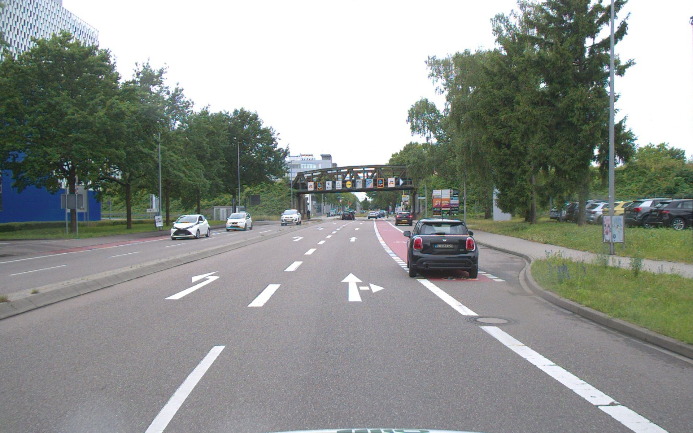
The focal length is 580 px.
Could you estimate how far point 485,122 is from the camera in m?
38.1

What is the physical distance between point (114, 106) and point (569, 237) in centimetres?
2968

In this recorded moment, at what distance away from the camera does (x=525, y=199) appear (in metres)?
35.9

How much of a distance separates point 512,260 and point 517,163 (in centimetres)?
1802

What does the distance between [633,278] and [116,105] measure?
35230 millimetres

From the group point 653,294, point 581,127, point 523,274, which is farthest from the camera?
point 581,127

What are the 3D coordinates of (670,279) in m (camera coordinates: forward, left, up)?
(11.71, -6.40, -1.28)

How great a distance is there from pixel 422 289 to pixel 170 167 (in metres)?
43.5

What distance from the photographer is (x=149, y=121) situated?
145 feet

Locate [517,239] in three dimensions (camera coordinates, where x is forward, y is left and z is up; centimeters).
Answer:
(2911, -824, -125)

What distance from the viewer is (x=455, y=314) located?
8.93 metres

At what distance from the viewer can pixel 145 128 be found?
1804 inches

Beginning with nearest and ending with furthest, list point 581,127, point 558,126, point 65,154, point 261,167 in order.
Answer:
1. point 581,127
2. point 558,126
3. point 65,154
4. point 261,167

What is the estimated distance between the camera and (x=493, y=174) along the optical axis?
3837 centimetres

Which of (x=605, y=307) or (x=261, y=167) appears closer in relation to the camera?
(x=605, y=307)

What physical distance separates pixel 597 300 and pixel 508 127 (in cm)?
2808

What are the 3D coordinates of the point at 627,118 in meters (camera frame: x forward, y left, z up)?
(27.47, -13.00, 4.23)

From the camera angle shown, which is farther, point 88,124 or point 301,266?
point 88,124

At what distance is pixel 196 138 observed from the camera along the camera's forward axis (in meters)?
61.8

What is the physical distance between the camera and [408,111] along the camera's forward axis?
65.0m

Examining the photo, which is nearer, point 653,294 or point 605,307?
point 605,307

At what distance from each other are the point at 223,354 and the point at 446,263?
26.5ft

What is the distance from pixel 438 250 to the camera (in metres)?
13.5
